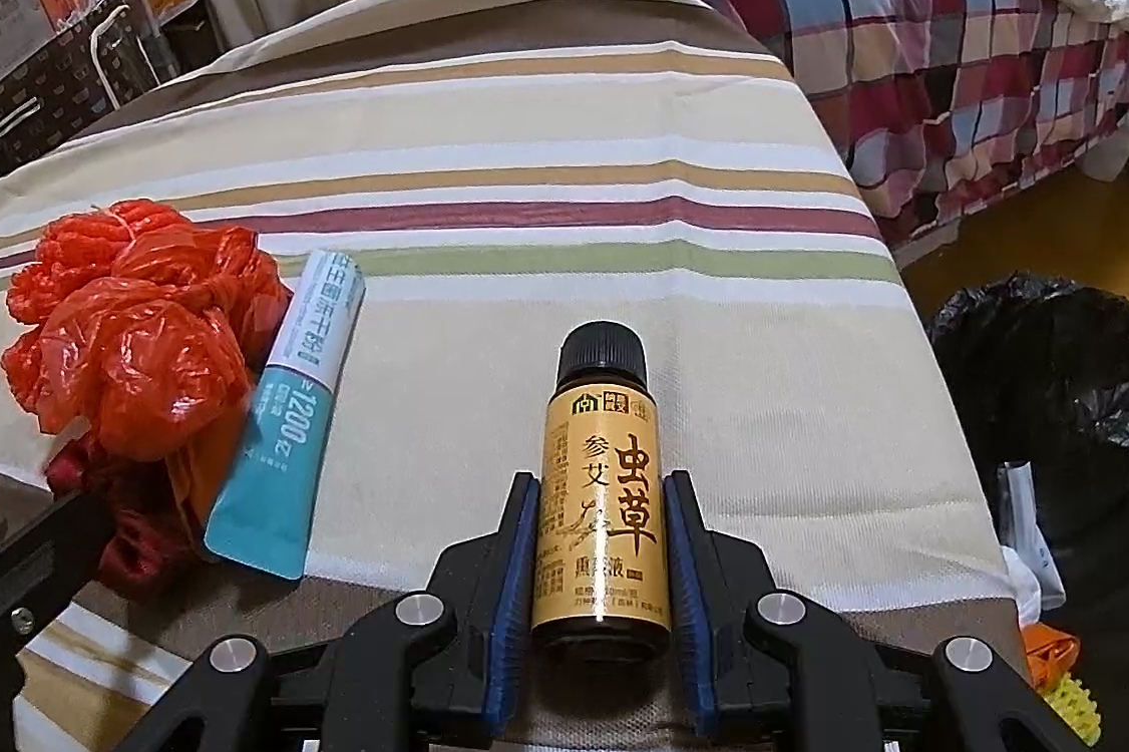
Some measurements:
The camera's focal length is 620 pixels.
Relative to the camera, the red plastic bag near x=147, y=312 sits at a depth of 4.2 inches.
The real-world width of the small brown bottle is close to 0.8 inches.
